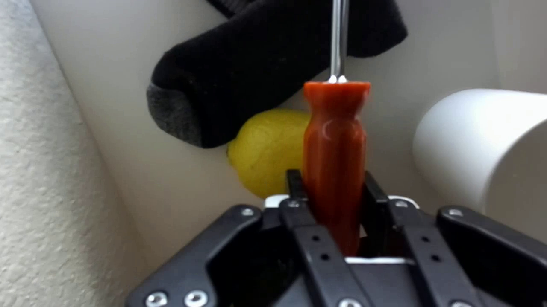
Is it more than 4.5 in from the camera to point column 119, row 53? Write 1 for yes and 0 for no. 1
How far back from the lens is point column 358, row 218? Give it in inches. 5.9 in.
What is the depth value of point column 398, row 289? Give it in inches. 3.3 in.
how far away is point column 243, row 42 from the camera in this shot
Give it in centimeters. 19.8 cm.
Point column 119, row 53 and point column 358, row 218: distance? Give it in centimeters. 20.1 cm.
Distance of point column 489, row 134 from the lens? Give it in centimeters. 17.3 cm.
